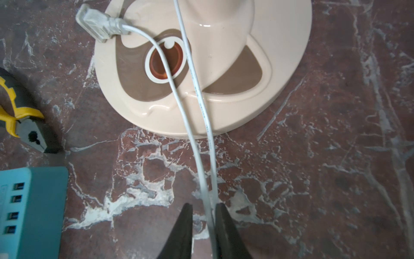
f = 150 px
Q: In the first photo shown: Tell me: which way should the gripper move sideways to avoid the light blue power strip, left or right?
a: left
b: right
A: b
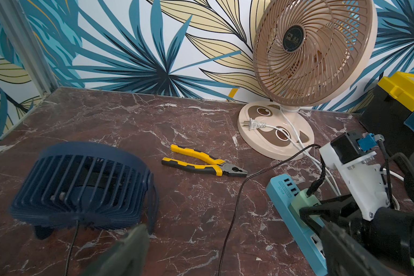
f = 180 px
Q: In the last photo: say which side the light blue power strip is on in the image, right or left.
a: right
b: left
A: a
